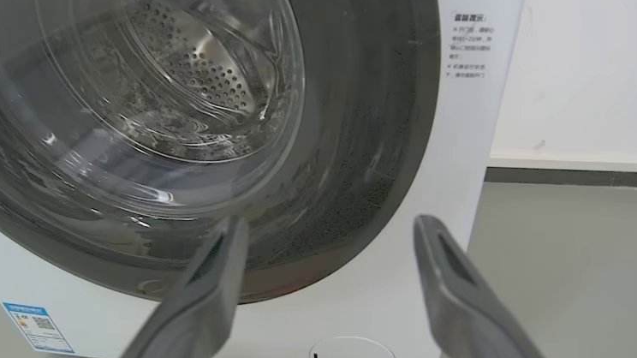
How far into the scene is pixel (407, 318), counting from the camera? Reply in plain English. 49.3 cm.
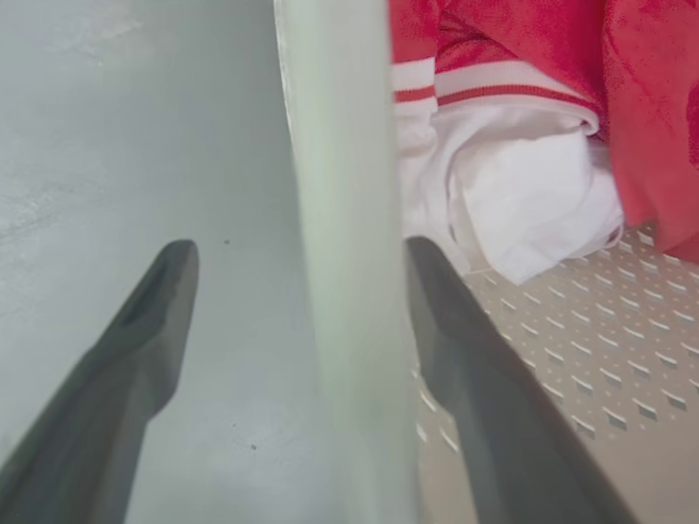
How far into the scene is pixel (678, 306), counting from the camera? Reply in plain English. 24.8 cm.
